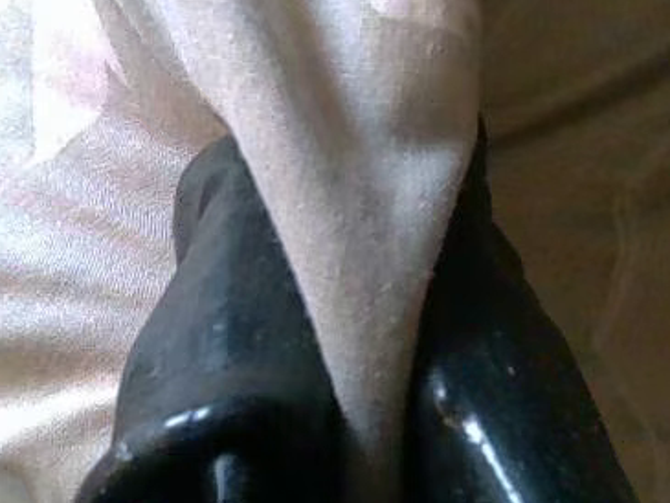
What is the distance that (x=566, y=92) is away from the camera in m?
0.098

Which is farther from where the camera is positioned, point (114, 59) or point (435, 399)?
point (114, 59)

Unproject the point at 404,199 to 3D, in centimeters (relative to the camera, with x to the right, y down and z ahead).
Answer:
(0.5, -0.4, 5.7)

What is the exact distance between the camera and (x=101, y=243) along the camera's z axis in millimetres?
98

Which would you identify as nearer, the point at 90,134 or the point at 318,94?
the point at 318,94

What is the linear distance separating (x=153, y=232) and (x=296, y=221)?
0.044 m

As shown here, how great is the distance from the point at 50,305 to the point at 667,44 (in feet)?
0.294

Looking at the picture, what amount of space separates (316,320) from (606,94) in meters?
0.064

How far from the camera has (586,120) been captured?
101 mm

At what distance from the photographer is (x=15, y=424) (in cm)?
10.7

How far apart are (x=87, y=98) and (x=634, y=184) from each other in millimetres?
78

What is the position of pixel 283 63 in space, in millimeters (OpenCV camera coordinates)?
(-4, -15, 60)

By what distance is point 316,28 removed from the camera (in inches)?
2.43

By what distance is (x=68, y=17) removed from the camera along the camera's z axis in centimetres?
9.5

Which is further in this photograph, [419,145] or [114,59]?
[114,59]

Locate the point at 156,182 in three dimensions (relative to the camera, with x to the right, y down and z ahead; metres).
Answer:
(-0.023, -0.009, 0.094)

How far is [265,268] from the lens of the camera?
0.187ft

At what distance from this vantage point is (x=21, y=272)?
10.1 cm

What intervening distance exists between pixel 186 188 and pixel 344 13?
0.077 feet

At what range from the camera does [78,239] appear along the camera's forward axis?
0.324ft

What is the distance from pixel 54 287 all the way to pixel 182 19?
5.0 centimetres
